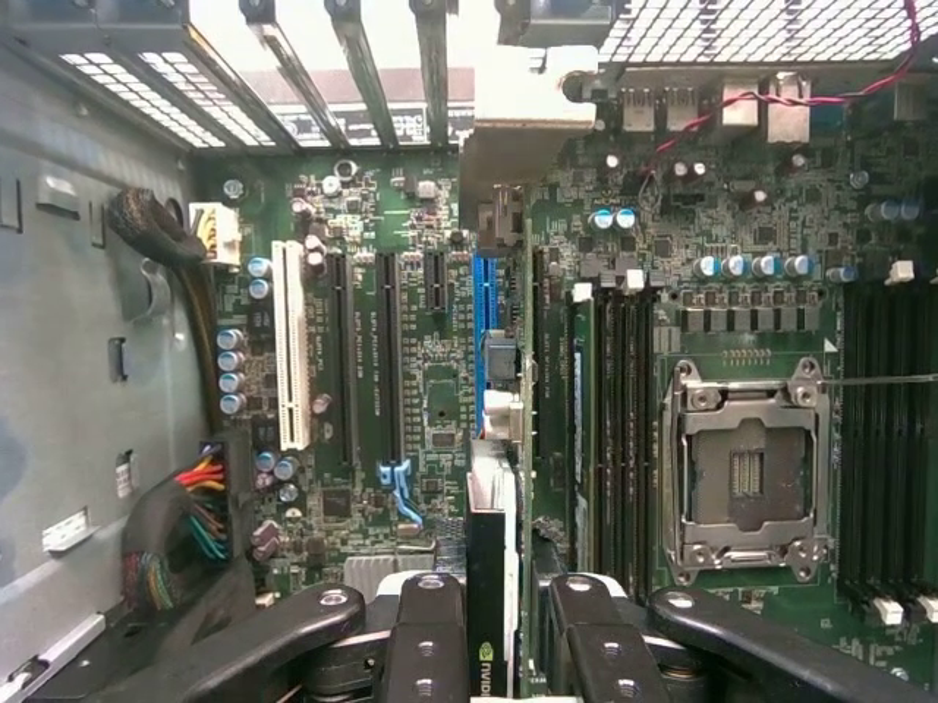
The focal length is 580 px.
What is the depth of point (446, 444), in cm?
25.2
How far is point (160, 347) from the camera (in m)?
0.215
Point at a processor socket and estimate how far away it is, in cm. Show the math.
Pixel: (748, 447)
Edges: (745, 381), (745, 567)
Apparent span = 567 − 381 = 186 px
Real span ≈ 8.4 cm
Depth = focal length × real span / apparent span = 580 × 8.4 / 186 = 26.2 cm
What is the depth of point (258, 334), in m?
0.246
